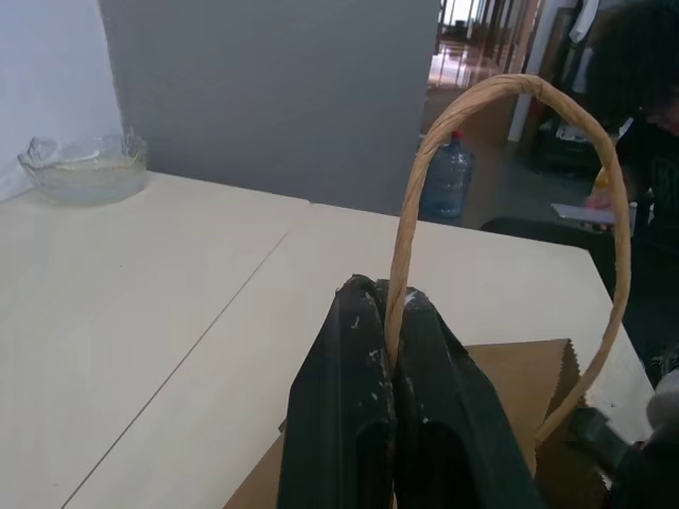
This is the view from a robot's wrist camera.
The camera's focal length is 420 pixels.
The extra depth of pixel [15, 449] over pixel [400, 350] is 21 cm.
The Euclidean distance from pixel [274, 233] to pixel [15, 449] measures 34 cm.
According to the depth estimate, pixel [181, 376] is 34 cm from the camera.
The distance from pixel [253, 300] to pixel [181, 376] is 11 cm.
